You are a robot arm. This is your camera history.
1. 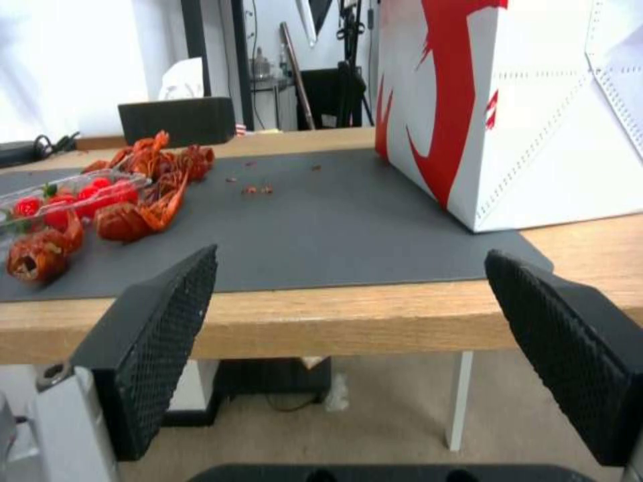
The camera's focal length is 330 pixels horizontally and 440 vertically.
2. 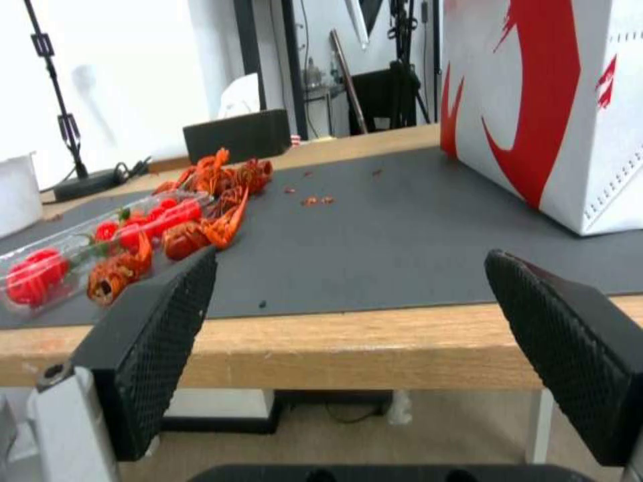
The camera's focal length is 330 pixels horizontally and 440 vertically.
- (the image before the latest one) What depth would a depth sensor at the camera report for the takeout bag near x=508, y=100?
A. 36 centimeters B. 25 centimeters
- B
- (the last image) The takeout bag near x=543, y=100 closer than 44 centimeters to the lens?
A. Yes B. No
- A
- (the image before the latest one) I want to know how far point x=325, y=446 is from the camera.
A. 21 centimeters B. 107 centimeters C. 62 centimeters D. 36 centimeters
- B
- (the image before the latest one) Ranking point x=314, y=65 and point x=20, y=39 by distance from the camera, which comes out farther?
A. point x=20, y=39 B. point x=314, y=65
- B
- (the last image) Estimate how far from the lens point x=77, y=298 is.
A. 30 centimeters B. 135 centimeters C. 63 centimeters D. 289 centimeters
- A
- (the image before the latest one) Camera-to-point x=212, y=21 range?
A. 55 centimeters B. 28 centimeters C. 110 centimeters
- C
